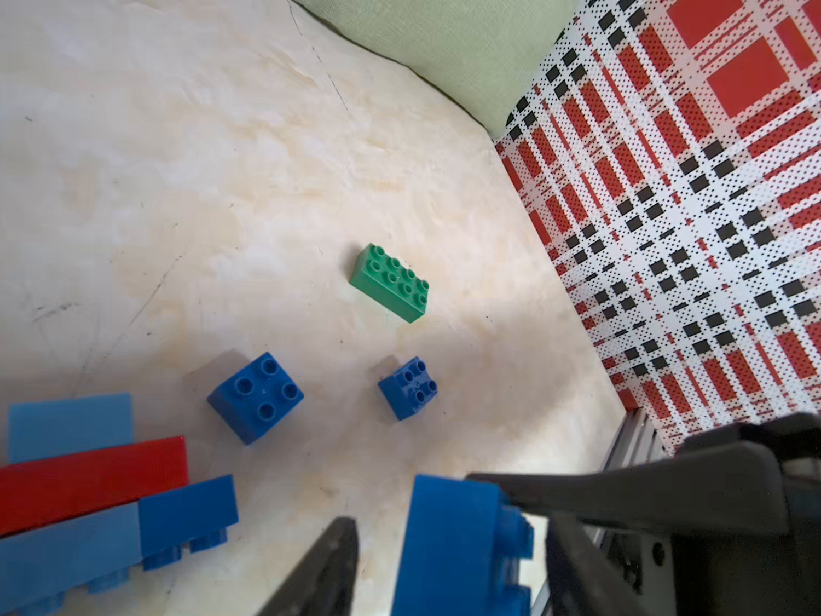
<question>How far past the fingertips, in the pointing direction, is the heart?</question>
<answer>0.020 metres</answer>
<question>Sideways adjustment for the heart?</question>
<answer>0.130 metres left</answer>
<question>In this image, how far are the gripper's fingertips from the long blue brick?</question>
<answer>0.020 metres</answer>
